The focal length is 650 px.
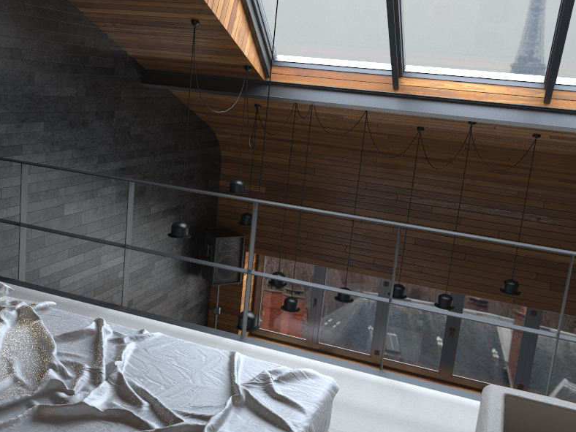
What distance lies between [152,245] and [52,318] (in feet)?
16.7

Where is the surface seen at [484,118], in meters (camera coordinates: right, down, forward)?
(1.75, -0.88, 5.86)

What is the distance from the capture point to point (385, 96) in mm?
6149

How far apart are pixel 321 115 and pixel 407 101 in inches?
52.5

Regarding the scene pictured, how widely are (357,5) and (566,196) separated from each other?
376 centimetres

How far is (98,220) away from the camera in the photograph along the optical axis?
6528 mm

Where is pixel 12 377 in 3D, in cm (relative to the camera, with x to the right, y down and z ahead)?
(-91, 53, 210)

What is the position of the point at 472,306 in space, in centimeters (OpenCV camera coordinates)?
(246, 121, 885)

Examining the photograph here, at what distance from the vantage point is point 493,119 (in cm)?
579

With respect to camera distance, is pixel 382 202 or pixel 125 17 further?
pixel 382 202

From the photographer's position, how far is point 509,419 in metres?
2.56

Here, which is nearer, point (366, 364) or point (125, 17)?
point (125, 17)

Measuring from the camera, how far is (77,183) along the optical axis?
610 cm

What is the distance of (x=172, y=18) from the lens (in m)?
5.46

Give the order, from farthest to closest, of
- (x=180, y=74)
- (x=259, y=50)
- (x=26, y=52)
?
1. (x=180, y=74)
2. (x=259, y=50)
3. (x=26, y=52)

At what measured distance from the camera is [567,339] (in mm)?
3667

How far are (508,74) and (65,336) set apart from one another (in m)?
4.74

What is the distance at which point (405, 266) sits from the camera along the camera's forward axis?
28.1 ft

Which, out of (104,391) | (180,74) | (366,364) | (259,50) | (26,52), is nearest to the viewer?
(104,391)

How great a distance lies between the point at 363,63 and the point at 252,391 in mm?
4595

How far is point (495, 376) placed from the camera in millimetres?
8911

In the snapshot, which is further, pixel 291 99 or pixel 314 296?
pixel 314 296

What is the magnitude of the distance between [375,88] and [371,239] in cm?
293
